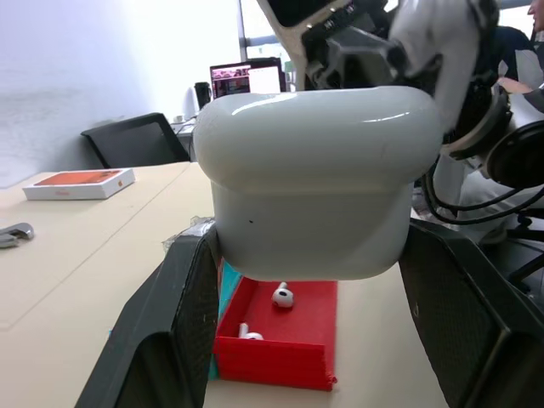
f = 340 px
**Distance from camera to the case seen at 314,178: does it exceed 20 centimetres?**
no

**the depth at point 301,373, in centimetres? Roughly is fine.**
21

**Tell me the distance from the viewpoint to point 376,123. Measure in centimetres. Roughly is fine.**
7

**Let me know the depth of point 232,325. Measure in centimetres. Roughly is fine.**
26

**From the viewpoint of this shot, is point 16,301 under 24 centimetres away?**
no

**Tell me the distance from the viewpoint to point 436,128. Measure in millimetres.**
72

